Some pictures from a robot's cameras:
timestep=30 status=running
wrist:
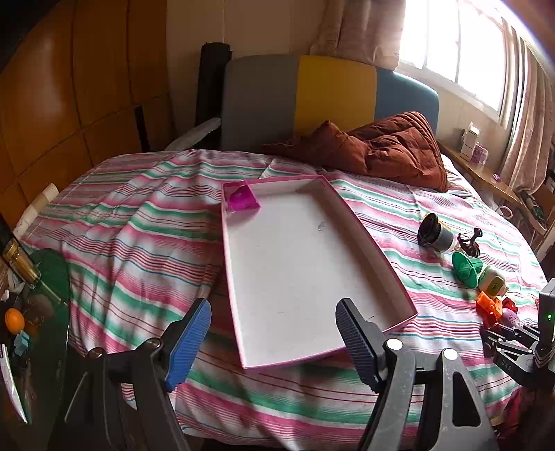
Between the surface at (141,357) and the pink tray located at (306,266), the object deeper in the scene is the pink tray located at (306,266).
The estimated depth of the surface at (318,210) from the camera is 349 mm.
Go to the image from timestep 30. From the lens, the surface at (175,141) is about 695 mm away.
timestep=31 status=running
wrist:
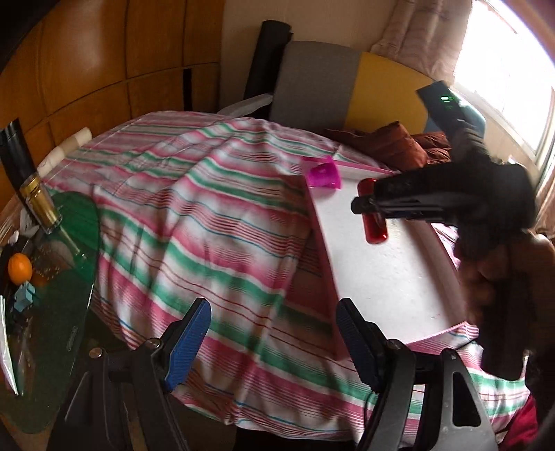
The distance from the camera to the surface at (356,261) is 232 mm.
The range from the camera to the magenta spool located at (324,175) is 296 mm.
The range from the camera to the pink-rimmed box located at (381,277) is 220 mm.
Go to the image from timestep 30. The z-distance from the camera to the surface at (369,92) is 737 mm.
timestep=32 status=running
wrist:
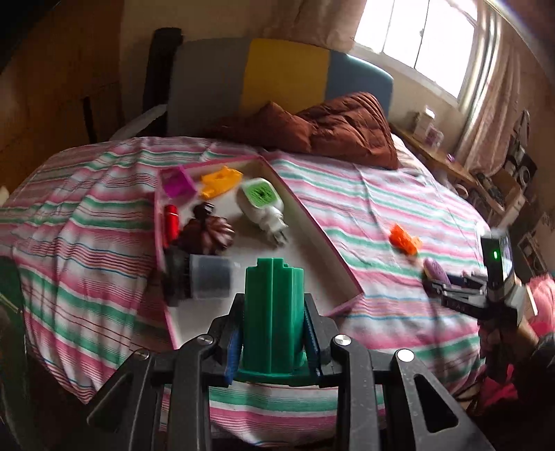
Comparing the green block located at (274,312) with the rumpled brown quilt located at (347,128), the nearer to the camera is the green block.
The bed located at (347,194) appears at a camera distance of 391 mm.
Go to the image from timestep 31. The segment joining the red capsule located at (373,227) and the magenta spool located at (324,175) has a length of 132 mm.
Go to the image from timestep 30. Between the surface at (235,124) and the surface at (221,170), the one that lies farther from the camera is the surface at (235,124).
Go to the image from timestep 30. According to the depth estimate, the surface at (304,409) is 150 mm from the camera.
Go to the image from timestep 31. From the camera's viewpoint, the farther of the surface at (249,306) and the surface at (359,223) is the surface at (359,223).
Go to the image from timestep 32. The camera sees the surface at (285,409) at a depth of 148 mm.
